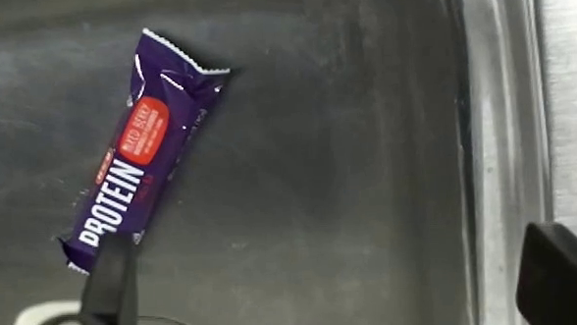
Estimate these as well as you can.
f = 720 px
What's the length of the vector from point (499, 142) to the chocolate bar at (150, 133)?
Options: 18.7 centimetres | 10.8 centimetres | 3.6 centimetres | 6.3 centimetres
18.7 centimetres
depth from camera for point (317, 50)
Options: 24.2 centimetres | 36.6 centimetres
36.6 centimetres
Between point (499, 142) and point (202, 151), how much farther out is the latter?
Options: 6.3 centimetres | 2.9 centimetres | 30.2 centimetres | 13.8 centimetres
13.8 centimetres
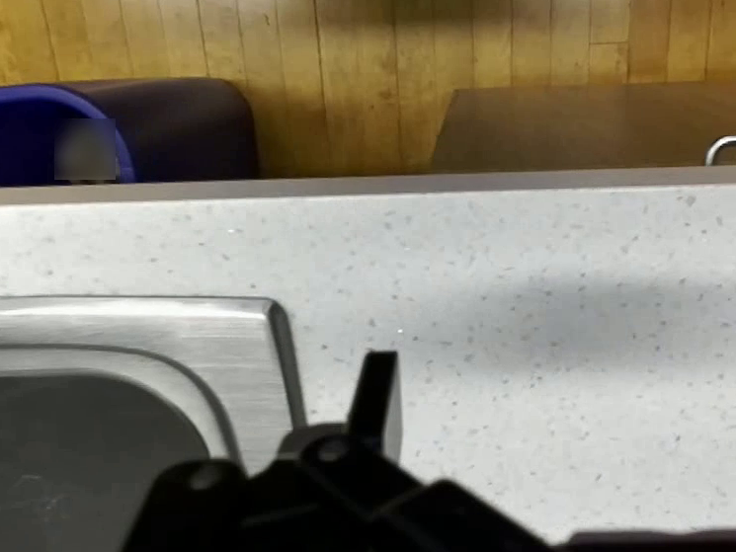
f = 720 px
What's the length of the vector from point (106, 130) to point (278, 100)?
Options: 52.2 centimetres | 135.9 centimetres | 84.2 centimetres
52.2 centimetres
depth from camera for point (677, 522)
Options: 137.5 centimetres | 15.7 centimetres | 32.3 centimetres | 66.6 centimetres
32.3 centimetres
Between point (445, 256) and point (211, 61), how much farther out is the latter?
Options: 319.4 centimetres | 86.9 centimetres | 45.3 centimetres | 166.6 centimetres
86.9 centimetres
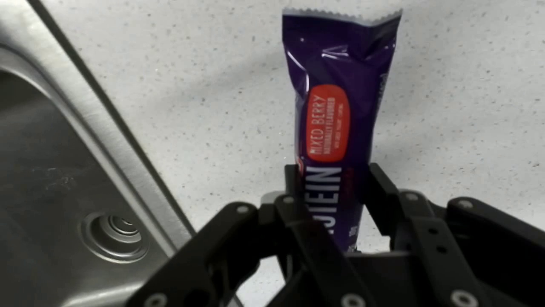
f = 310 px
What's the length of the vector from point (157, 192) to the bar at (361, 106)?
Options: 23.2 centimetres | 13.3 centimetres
23.2 centimetres
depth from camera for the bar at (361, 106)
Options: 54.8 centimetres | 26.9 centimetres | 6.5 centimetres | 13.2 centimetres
13.2 centimetres
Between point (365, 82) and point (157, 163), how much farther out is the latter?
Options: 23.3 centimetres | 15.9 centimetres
15.9 centimetres
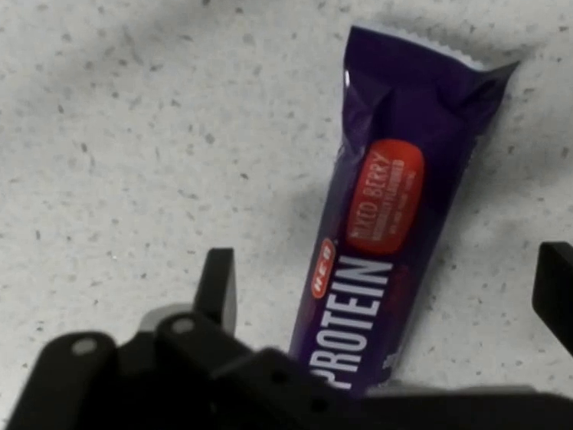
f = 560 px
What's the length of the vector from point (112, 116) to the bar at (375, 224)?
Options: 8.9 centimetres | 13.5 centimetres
8.9 centimetres
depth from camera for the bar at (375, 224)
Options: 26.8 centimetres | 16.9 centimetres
16.9 centimetres
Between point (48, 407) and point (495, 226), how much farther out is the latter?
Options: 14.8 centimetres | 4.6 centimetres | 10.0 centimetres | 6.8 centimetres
10.0 centimetres
